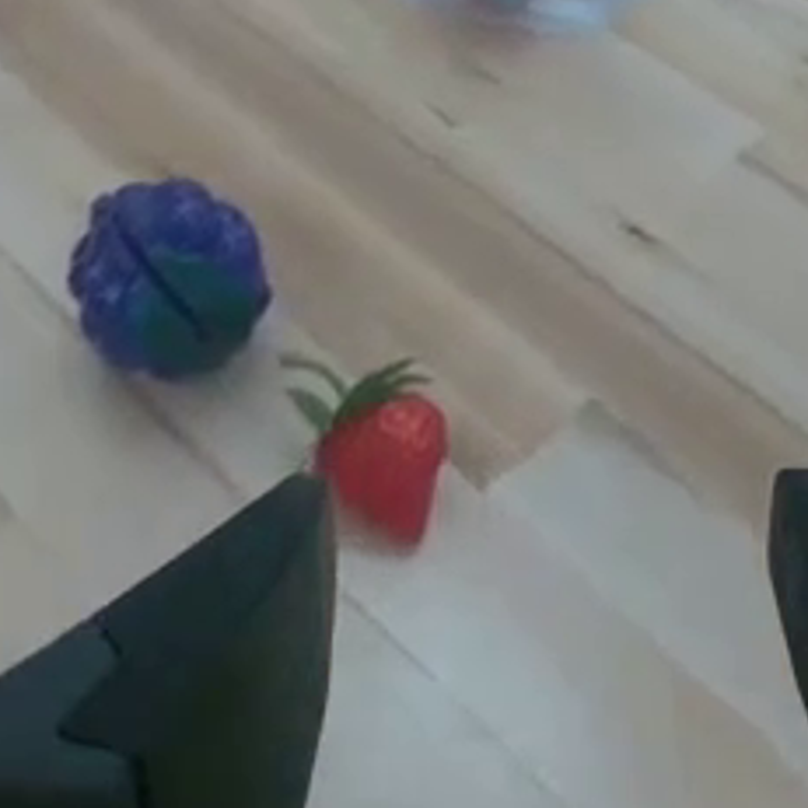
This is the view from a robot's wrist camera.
What width must the gripper clear to close on one of the grapes? A rough figure will do.
=> ~47 mm
